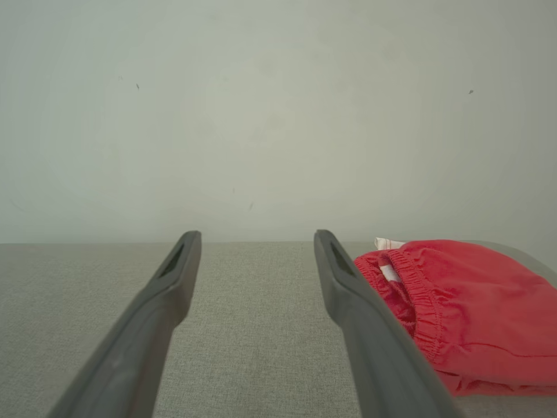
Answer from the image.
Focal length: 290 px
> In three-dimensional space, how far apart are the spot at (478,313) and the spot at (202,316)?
24.7 centimetres
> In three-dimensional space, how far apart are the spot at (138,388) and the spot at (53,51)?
62.6 centimetres
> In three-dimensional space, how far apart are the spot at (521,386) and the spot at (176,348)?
28.4 centimetres
